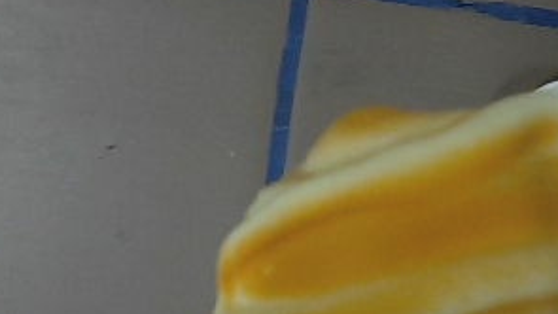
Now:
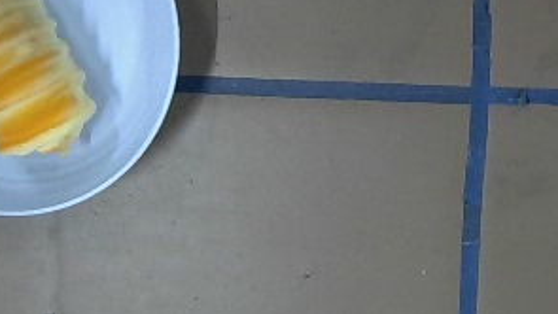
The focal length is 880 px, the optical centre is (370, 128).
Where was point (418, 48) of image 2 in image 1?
out of view
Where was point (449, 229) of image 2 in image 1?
[259, 112]
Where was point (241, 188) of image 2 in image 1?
[48, 49]
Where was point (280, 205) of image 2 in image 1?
[89, 71]
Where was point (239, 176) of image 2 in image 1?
[47, 37]
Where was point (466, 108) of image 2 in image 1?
out of view
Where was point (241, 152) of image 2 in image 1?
[51, 11]
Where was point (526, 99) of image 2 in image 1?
out of view
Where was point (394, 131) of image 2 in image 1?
[213, 7]
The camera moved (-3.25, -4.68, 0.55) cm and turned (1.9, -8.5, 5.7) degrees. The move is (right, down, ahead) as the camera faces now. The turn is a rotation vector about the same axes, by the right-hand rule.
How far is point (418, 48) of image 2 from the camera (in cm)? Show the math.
Match in image 1: out of view, so can't triangulate
Estimated depth ≈ 48.2 cm
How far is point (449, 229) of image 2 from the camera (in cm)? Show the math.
Match in image 1: (259, 112)
Lens distortion: small
Without the rotation = (259, 112) rotated by (-1.9, 8.5, -5.7) degrees = (390, 146)
Disparity in y = 146 − 229 = -83 px
Pixels from centre = 146 − 128 = 18 px
Depth = (focal length × move down − pixels from centre × move ahead) ÷ disparity = (880 × (-4.68) − 18 × 0.55) ÷ (-83) = (-4118.4 − 9.9) ÷ (-83) = -4128.3 ÷ (-83) = 49.7 cm
